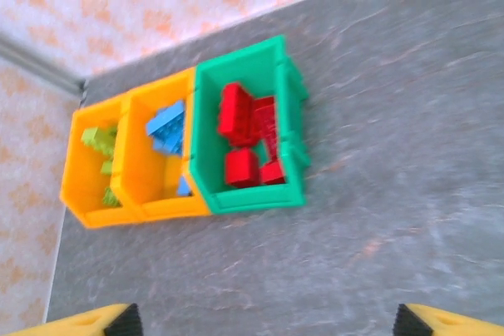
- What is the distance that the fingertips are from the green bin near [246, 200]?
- About 280 millimeters from the green bin.
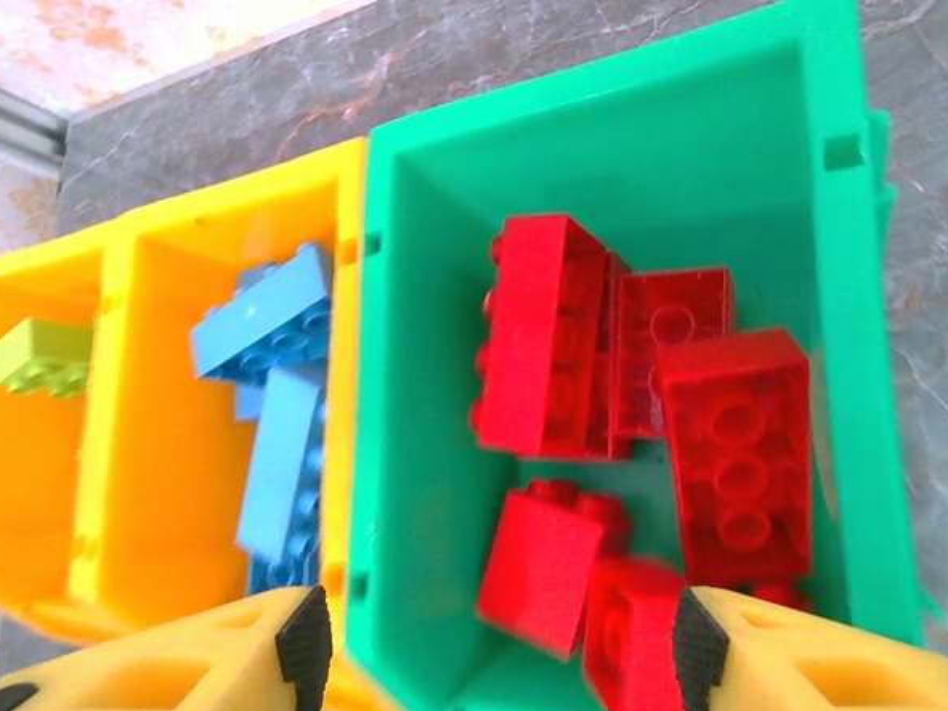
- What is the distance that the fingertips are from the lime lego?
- About 256 millimeters from the lime lego.
